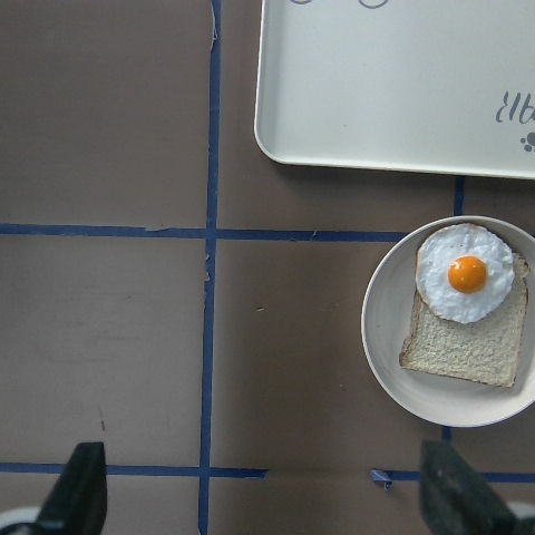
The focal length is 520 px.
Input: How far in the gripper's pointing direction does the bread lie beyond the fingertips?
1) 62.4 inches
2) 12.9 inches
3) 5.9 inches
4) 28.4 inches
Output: 2
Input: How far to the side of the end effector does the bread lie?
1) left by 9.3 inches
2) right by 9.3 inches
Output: 2
